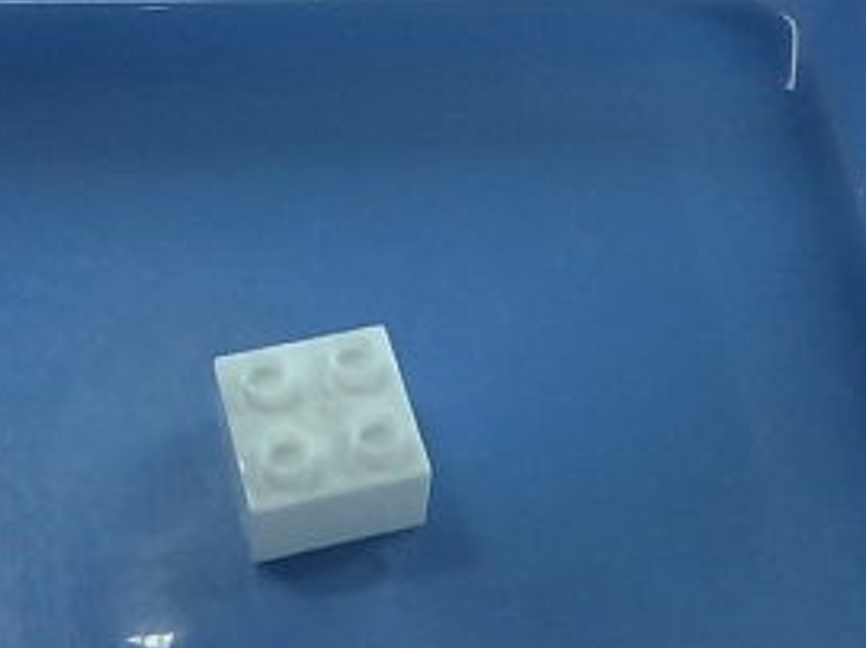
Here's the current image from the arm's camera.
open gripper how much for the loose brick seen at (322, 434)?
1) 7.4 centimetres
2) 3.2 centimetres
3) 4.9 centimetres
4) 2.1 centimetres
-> 2)
